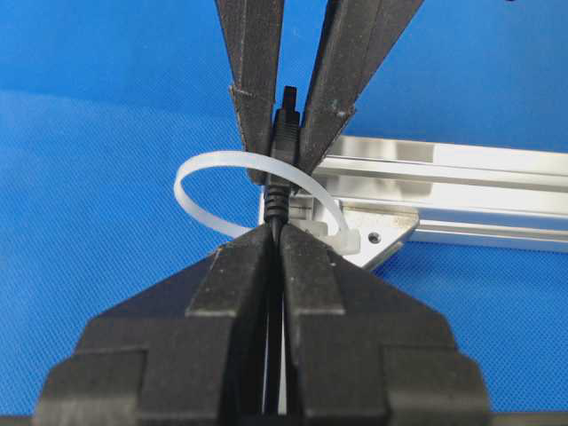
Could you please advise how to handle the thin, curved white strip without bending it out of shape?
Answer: Hold it gently, without squeezing.
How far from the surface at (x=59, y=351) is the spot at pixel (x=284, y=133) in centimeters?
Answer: 11.6 cm
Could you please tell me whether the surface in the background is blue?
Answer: Yes, the background surface is blue.
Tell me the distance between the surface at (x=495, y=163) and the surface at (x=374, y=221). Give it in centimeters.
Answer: 5.4 cm
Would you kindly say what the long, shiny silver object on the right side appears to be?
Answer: A metal rail or bar
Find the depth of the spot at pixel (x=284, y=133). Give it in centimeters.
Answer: 16.8 cm
